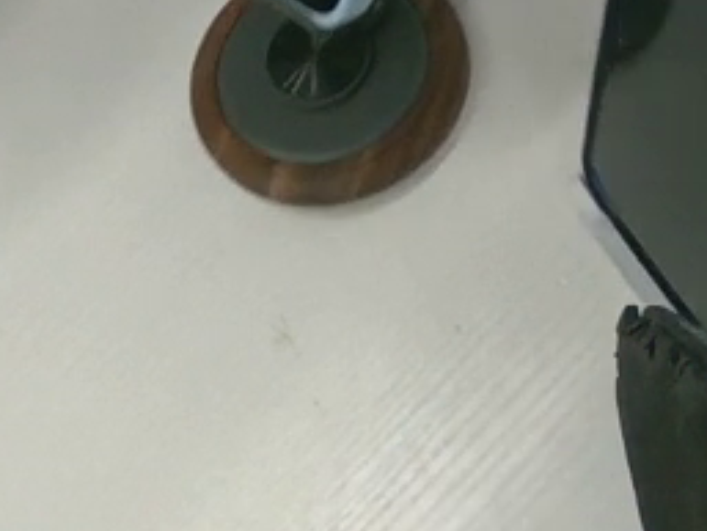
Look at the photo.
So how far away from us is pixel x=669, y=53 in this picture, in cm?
24.9 cm, roughly.
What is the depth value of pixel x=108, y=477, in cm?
It's 38.7 cm away.
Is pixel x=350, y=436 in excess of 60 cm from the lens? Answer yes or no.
no
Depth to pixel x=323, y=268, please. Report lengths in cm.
38.2 cm or so.
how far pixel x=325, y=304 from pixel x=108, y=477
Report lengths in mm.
I'd say 91 mm.
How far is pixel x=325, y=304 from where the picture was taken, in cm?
Its depth is about 37.8 cm.
